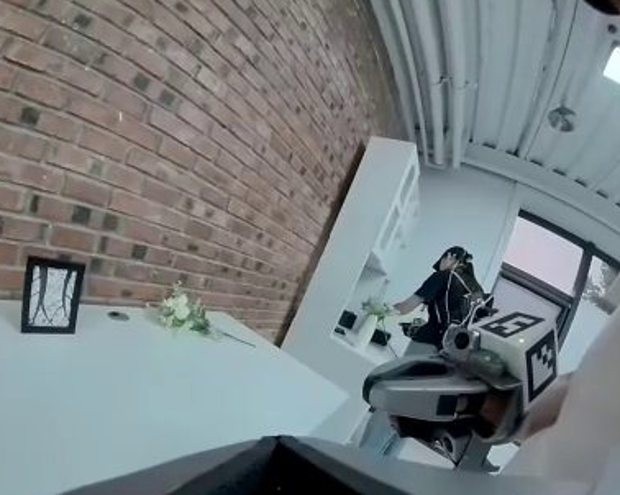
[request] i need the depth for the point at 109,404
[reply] 24.7 centimeters.
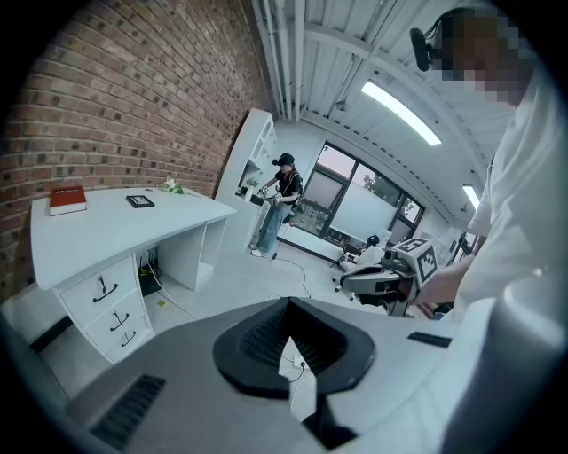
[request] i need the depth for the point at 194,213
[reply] 71.8 centimeters.
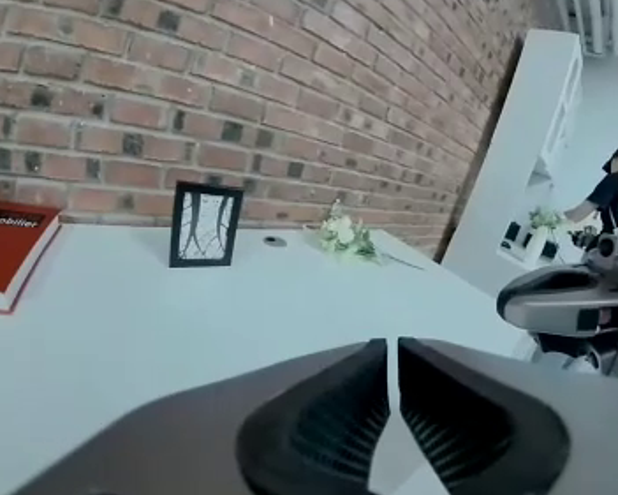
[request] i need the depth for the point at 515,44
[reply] 83.9 centimeters.
